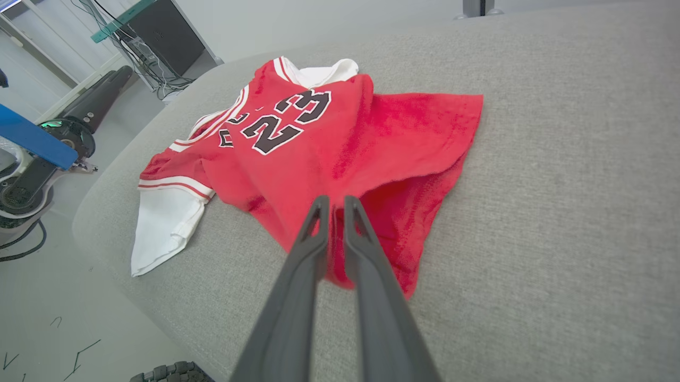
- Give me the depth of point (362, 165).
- 19.7 cm
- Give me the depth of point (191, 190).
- 30.1 cm
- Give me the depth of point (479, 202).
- 17.5 cm
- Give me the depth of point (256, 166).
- 21.4 cm
